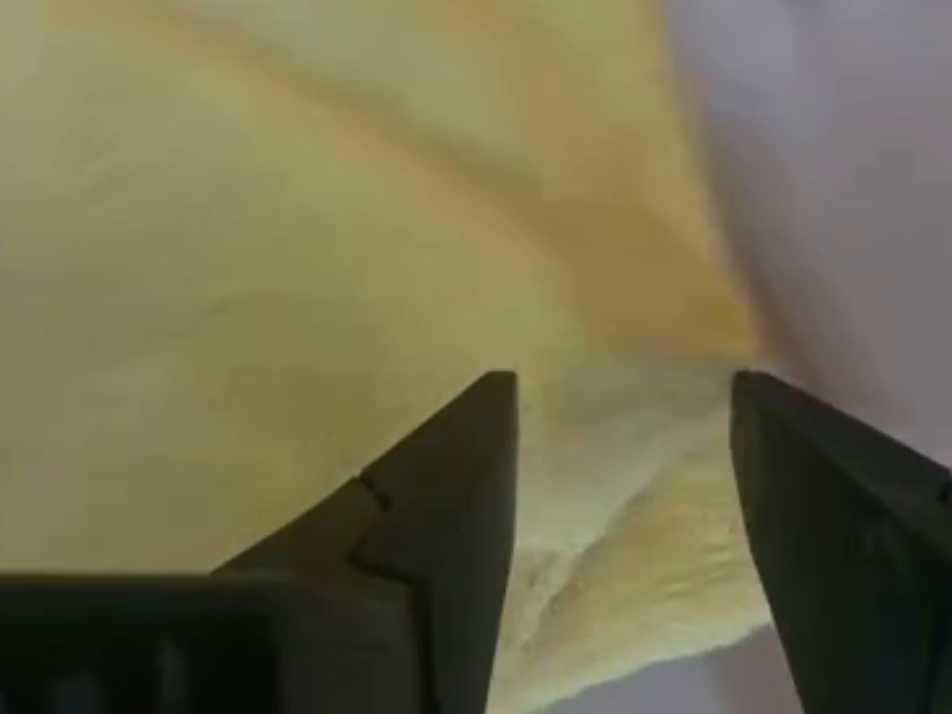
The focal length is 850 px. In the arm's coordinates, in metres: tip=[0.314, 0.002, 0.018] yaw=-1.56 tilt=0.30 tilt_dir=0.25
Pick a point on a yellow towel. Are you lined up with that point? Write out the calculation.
Yellow towel: pixel (621, 525)
Going straight down, the gripper lands at: (624, 367)
Offset right in the image ≈ 0.001 m
Offset up in the image ≈ -0.025 m
Image right, in the arm's axes = (cos(yaw), sin(yaw)) = (cos(-1.56), sin(-1.56)) = (0.011, -1.000)
Image up, in the arm's axes = (-sin(yaw), cos(yaw)) = (1.000, 0.011)
Move = offset right * image right + offset up * image up = 0.001 * (0.011, -1.000) + (-0.025) * (1.000, 0.011) = (-0.025, -0.001) m
New position = tip + move = (0.314, 0.002) + (-0.025, -0.001) = (0.289, 0.001) m
Distance to move = sqrt((-0.025)^2 + (-0.001)^2) = 0.025 m
Lined up (within 0.02 m)? 0.025 >= 0.02, so no
